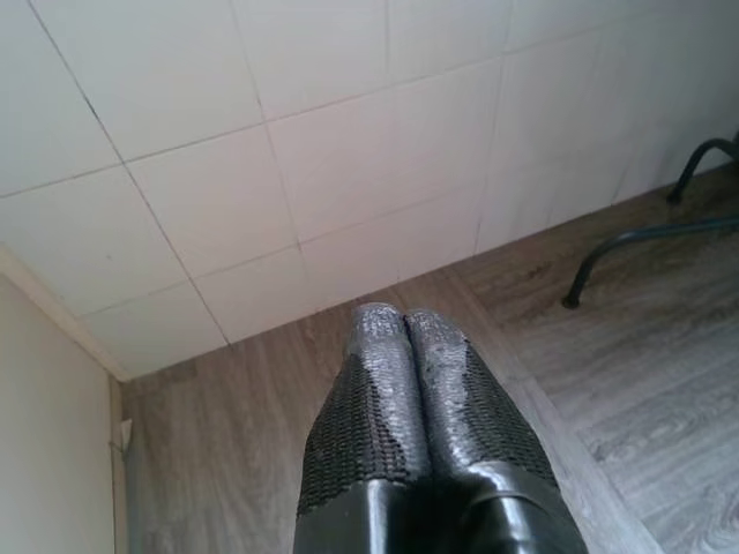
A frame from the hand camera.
(1) Pick the farther one: the spot at pixel <701, 196> or the spot at pixel <217, 410>.
Solution: The spot at pixel <701, 196>.
(2) Tell me the distance between the spot at pixel <673, 481> and the spot at pixel <483, 137>. [centimetres]
Solution: ~59.8 centimeters.
(3) I'd like to know which is nearer the camera: the spot at pixel <263, 352> or the spot at pixel <673, 481>.
Solution: The spot at pixel <673, 481>.
(4) Find the distance between the spot at pixel <698, 495> and the spot at pixel <217, 410>. [centimetres]
Solution: ~75.6 centimeters.
